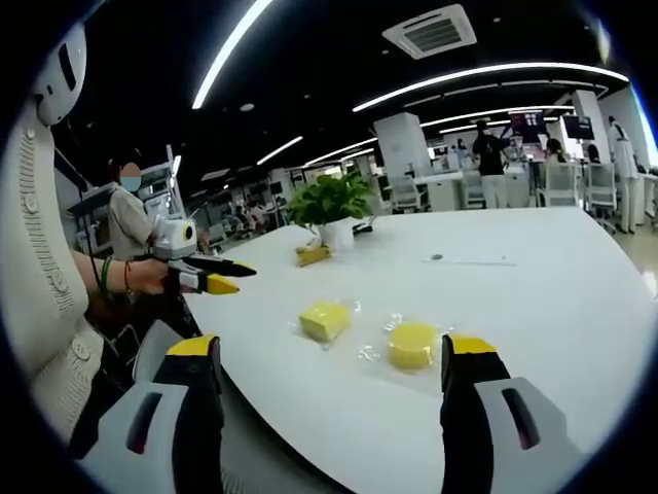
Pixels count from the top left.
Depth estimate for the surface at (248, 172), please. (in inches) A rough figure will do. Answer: 214 inches
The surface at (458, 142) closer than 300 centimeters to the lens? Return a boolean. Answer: False
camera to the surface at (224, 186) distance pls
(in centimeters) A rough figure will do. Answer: 528 centimeters
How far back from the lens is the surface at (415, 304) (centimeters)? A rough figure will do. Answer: 43 centimeters
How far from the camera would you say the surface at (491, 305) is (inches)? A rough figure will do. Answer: 13 inches
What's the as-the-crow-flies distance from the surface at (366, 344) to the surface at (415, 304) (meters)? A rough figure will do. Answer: 0.15 meters
